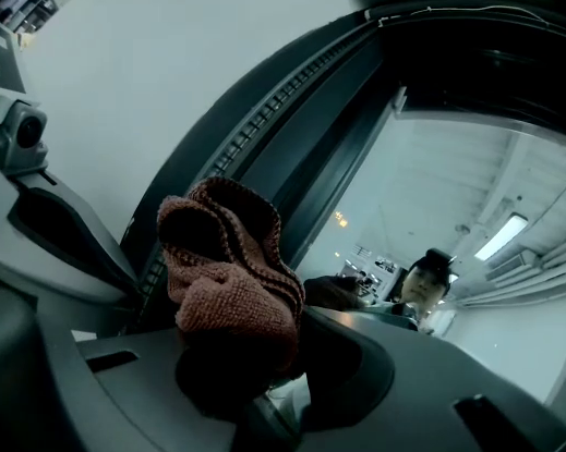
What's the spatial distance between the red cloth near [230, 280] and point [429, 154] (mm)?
I'd say 2176 millimetres.
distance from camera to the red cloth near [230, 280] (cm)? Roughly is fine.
About 6 centimetres from the camera.
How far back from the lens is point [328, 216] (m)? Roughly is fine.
Maybe 0.30 metres.
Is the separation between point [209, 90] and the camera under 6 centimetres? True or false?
false
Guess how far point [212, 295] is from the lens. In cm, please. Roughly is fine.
The depth is 6 centimetres.
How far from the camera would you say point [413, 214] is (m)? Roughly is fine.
Point [413, 214] sits about 2.31 metres away.
